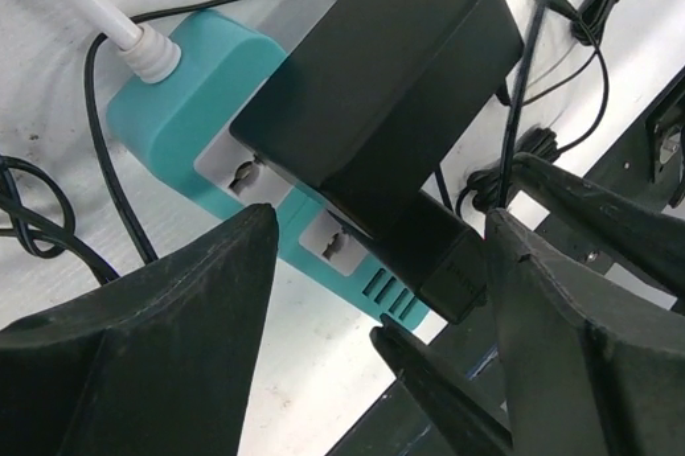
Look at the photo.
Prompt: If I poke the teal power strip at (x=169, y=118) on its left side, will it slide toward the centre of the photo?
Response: Yes

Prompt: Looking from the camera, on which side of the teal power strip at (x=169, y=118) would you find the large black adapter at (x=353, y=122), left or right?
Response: Right

